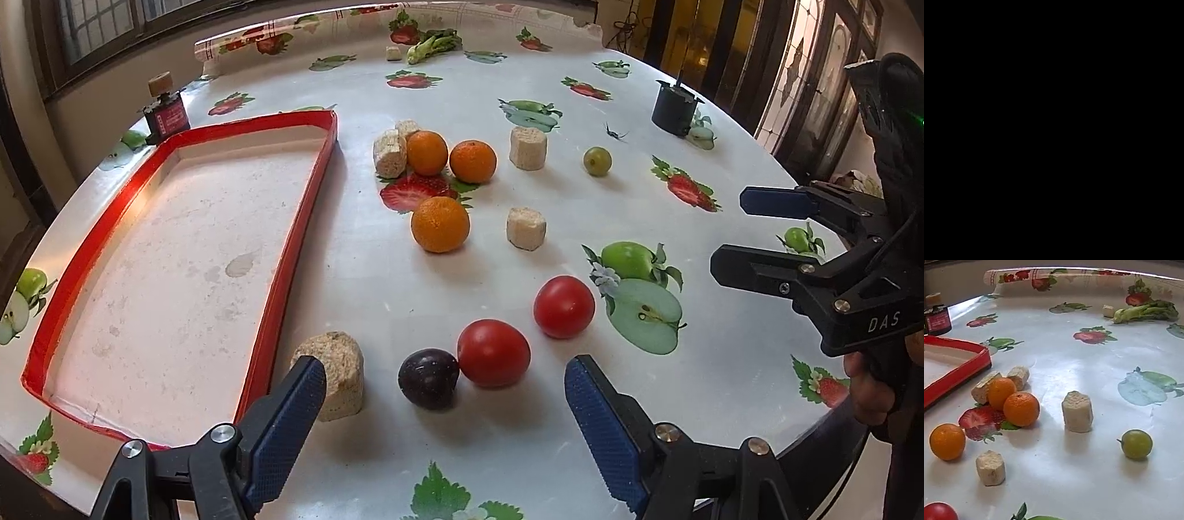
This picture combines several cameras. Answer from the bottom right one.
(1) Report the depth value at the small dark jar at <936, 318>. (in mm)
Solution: 556 millimeters
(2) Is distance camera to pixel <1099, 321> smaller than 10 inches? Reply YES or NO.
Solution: NO
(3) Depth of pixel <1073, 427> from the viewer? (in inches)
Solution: 10.6 inches
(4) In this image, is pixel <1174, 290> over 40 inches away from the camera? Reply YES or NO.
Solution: NO
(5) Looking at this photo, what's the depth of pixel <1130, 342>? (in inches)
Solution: 17.6 inches
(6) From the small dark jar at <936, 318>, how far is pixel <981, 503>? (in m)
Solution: 0.469 meters
